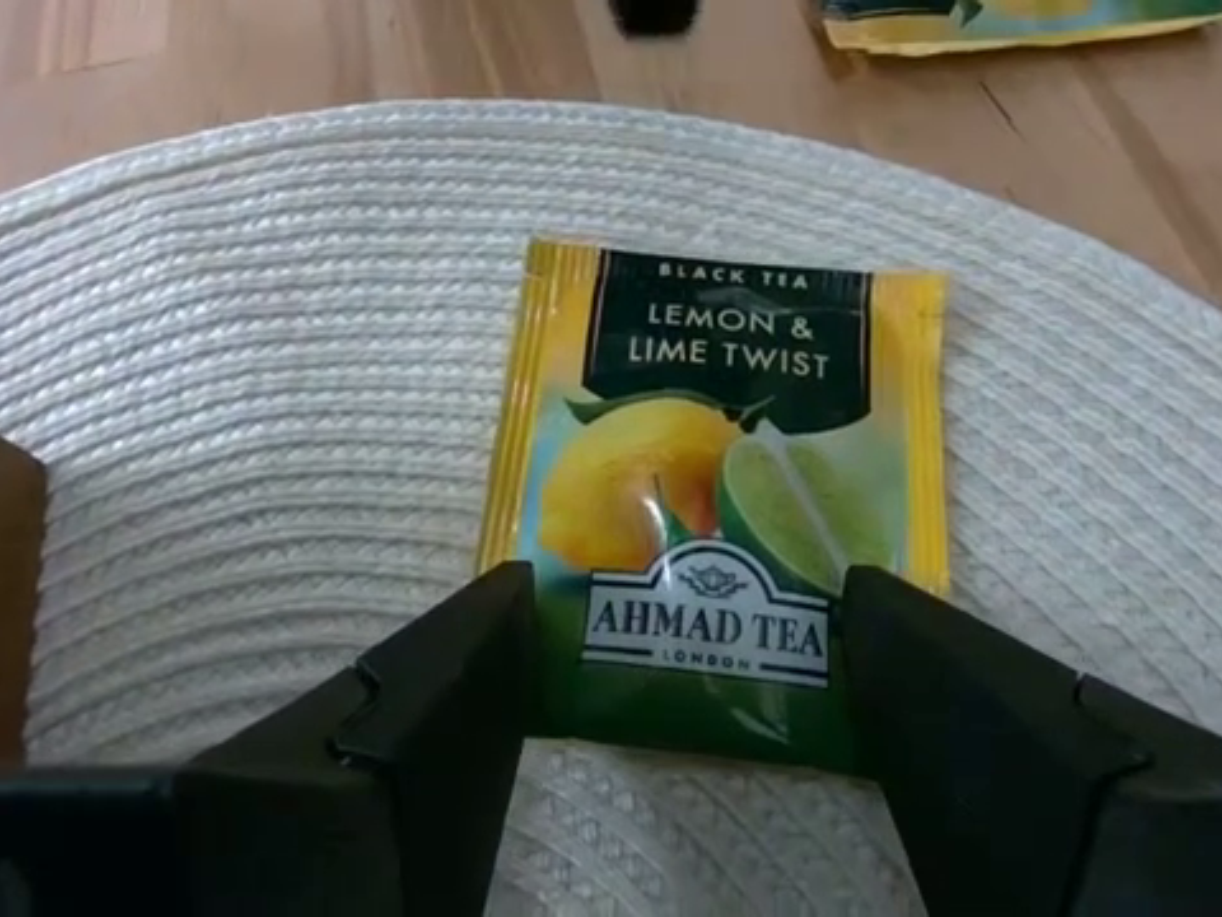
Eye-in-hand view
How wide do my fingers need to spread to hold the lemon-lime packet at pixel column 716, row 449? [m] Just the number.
0.061
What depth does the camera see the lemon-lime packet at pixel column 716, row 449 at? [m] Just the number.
0.109
